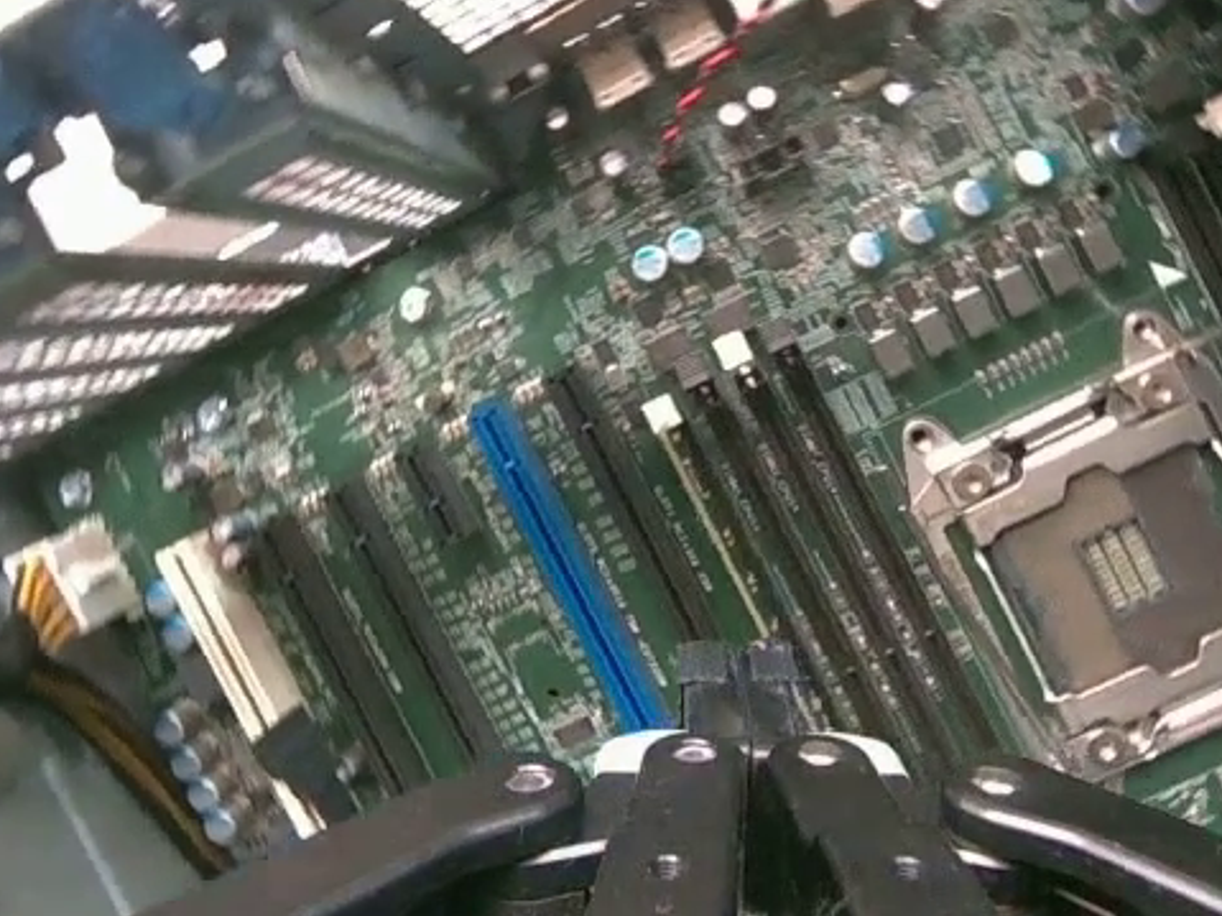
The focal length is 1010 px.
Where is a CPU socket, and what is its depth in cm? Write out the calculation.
Pixel: (1121, 521)
Edges: (1051, 406), (1207, 733)
Span in pixels = sqrt((1207 - 1051)^2 + (733 - 406)^2) = 362 px
Real span: about 8.4 cm
Depth = focal length * real span / span in pixels = 1010 * 8.4 / 362 = 23.4 cm
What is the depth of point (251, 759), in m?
0.25
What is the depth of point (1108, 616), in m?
0.23
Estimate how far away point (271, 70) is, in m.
0.13
